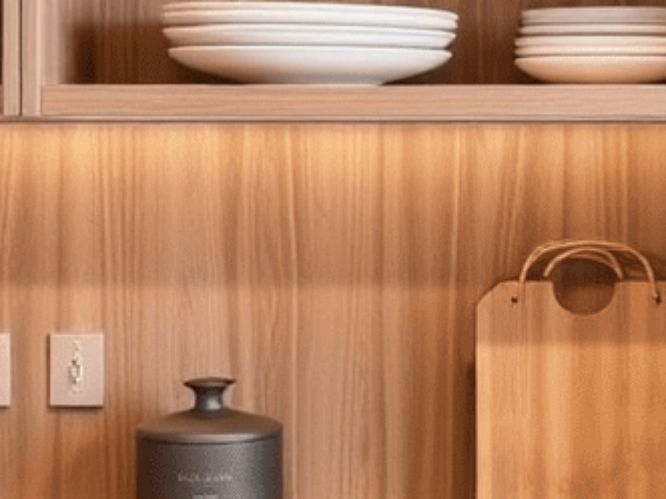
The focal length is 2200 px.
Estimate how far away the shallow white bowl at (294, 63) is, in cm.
249.4
